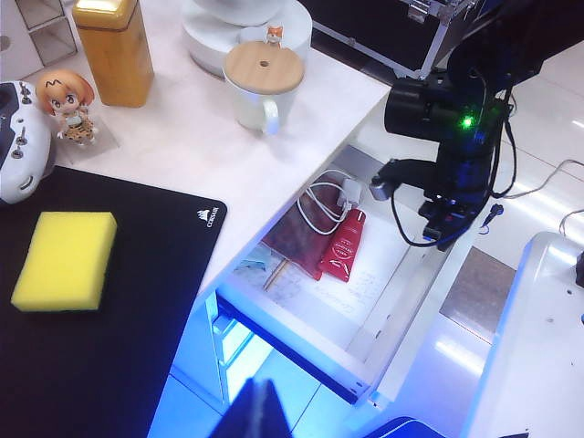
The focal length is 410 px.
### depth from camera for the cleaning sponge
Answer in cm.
approximately 39.6 centimetres

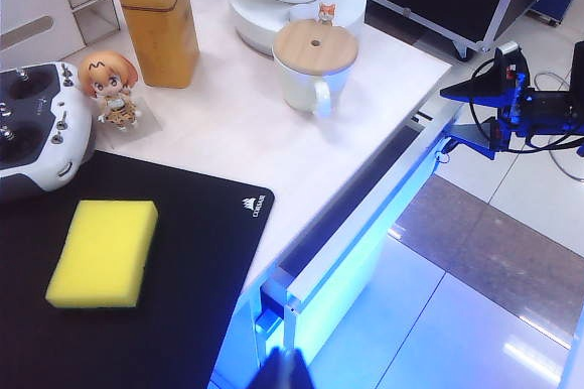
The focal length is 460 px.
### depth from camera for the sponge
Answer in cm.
approximately 41.1 centimetres

